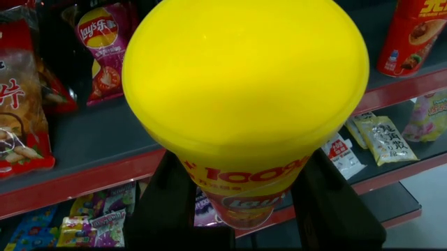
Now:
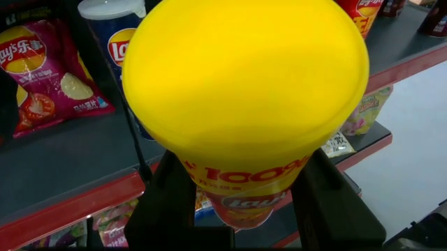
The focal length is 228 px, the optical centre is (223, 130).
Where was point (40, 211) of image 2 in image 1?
[103, 166]
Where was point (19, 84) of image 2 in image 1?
[95, 58]
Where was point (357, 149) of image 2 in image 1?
[420, 157]
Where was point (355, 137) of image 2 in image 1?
[419, 144]
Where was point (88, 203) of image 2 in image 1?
[141, 165]
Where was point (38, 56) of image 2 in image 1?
[111, 34]
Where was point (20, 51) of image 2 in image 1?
[98, 29]
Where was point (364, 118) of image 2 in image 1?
[434, 122]
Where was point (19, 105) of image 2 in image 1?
[93, 77]
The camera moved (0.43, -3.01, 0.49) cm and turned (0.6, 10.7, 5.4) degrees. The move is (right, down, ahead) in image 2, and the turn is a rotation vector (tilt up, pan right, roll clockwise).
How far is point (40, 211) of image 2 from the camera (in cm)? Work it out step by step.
In image 1: (103, 166)
Lens distortion: small
With the camera's turn undone = (103, 166) rotated by (-0.6, -10.7, -5.4) degrees = (46, 188)
Parallax in y = 188 − 211 = -23 px
Pixels from centre = 188 − 130 = 58 px
Depth = (focal length × move down − pixels from centre × move ahead) / parallax = (228 × (-3.01) − 58 × 0.49) / (-23) = (-686.28 − 28.42) / (-23) = -714.7 / (-23) = 31.1 cm
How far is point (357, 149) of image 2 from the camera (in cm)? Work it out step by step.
In image 1: (420, 157)
Lens distortion: small
With the camera's turn undone = (420, 157) rotated by (-0.6, -10.7, -5.4) degrees = (357, 141)
Parallax in y = 141 − 149 = -8 px, too small to triangulate
Estimated depth ≈ 87.1 cm
